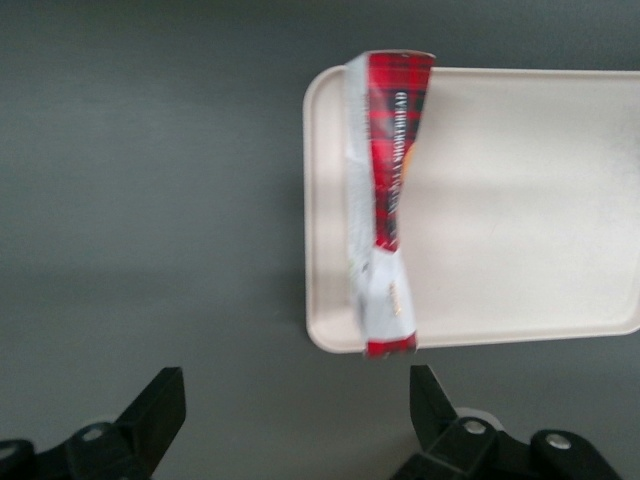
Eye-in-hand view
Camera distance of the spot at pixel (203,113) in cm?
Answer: 32.7 cm
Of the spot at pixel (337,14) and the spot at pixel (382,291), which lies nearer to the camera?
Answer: the spot at pixel (382,291)
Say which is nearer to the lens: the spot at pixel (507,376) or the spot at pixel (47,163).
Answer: the spot at pixel (47,163)
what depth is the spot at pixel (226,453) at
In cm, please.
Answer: 42.7 cm
